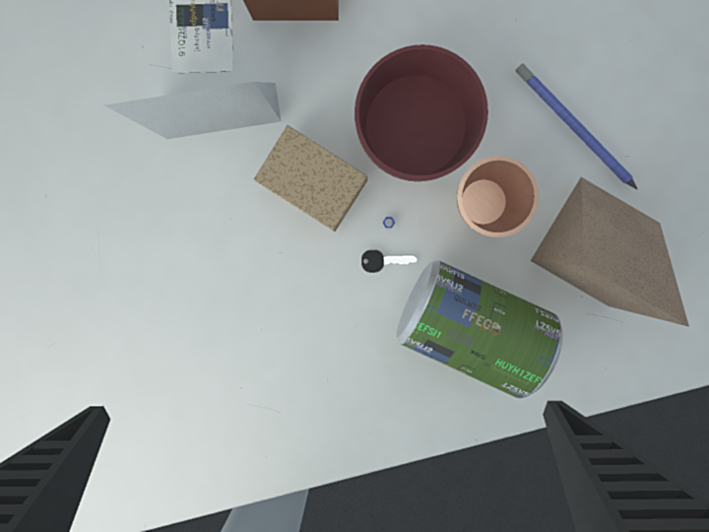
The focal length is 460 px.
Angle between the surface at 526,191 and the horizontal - 80°
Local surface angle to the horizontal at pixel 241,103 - 90°
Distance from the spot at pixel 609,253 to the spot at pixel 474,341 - 0.11 metres
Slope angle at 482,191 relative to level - 0°
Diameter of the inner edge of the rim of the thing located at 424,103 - 0.10 metres
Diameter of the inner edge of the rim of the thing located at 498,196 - 0.06 metres
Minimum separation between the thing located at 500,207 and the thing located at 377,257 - 0.05 metres
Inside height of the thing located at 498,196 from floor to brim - 0.04 metres
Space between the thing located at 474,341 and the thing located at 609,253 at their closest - 0.03 metres
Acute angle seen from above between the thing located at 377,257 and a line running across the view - 2°
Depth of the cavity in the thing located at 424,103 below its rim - 0.04 metres
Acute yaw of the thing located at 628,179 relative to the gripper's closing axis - 46°
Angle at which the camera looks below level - 87°
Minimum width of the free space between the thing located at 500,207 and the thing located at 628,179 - 0.07 metres
